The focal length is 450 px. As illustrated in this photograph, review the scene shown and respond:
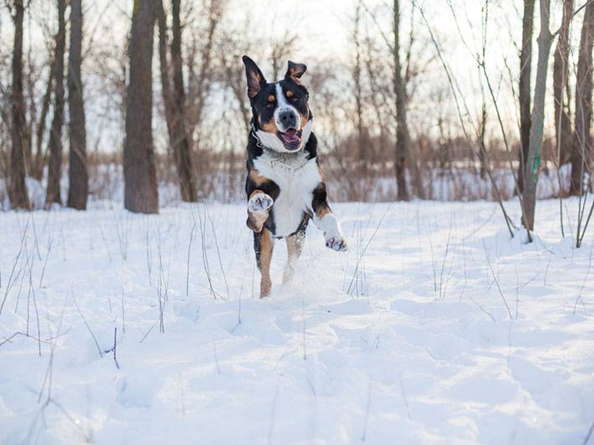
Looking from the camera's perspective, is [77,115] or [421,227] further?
[77,115]

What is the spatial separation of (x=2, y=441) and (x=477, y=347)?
202 centimetres

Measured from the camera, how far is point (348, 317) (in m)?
2.78

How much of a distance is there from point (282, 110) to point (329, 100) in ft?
52.3

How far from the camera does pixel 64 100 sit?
12.8m

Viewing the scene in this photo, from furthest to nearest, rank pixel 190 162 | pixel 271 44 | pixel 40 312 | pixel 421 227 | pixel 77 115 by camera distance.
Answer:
pixel 271 44 → pixel 190 162 → pixel 77 115 → pixel 421 227 → pixel 40 312

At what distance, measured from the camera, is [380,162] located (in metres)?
18.9

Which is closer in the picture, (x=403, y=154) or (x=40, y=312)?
(x=40, y=312)

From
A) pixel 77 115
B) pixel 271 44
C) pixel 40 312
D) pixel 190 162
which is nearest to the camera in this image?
pixel 40 312

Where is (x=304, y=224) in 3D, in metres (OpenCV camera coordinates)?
(0.06, 0.02, 3.59)

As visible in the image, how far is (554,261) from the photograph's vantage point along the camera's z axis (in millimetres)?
4091

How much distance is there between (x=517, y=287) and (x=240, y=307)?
6.46 ft

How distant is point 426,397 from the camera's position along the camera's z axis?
70.9 inches

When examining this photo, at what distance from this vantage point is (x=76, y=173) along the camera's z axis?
10715 millimetres

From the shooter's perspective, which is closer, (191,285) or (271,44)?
(191,285)

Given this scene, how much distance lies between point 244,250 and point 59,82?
1021 cm

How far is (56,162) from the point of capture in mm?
11965

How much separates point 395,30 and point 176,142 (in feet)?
25.0

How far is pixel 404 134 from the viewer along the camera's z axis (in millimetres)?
14927

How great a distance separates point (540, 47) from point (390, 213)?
489 centimetres

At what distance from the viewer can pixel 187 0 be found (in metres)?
14.3

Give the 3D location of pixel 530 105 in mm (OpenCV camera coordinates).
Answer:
(4809, -2418, 9420)

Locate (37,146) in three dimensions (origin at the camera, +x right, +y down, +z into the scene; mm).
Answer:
(-10105, -2977, 17423)
